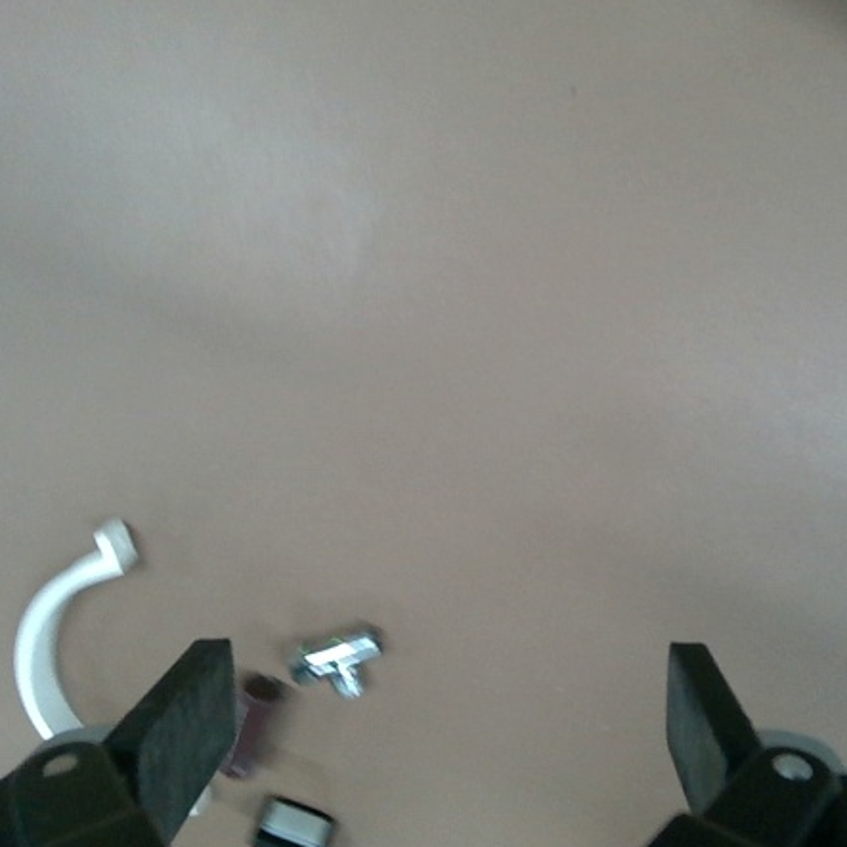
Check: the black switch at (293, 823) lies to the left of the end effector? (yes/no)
yes
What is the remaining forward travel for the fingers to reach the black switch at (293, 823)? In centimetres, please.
31.2cm
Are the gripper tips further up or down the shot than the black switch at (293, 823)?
up
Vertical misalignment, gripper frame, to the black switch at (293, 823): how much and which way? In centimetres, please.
24.9cm down
